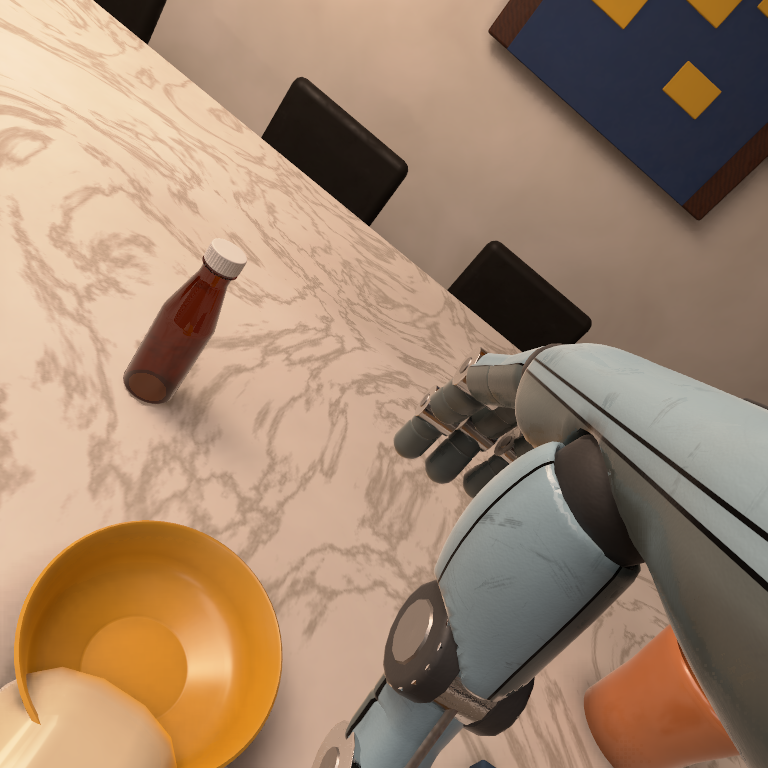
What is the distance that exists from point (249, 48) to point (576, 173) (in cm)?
111.8

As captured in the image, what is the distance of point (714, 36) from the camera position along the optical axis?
5.106 feet

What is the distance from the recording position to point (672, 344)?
1.99 m

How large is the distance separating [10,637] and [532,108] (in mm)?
1857

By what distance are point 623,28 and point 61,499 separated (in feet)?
5.92

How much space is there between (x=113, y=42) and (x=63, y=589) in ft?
4.08

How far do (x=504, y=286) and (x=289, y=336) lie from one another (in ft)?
3.32

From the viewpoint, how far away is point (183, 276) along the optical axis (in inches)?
30.24

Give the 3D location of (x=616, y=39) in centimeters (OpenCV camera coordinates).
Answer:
(64.5, -95.5, 160.3)

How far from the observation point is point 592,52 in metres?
1.63

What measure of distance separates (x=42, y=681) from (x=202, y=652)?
0.12 m

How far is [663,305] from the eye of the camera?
193.8 centimetres

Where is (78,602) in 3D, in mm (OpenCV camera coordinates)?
(-206, 147, 390)

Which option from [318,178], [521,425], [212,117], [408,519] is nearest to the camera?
[521,425]

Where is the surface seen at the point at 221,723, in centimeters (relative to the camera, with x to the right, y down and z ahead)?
(-10.9, 22.7, 38.6)

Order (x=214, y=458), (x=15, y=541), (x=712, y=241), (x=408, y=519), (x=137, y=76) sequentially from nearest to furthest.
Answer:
(x=15, y=541), (x=214, y=458), (x=408, y=519), (x=137, y=76), (x=712, y=241)

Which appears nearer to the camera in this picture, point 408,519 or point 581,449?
point 581,449

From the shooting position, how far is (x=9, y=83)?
83.7cm

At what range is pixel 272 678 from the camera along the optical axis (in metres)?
0.40

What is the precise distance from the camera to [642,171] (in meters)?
1.75

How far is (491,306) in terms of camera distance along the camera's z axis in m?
1.72

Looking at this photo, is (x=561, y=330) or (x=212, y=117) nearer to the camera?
(x=212, y=117)

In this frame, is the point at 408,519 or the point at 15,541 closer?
the point at 15,541
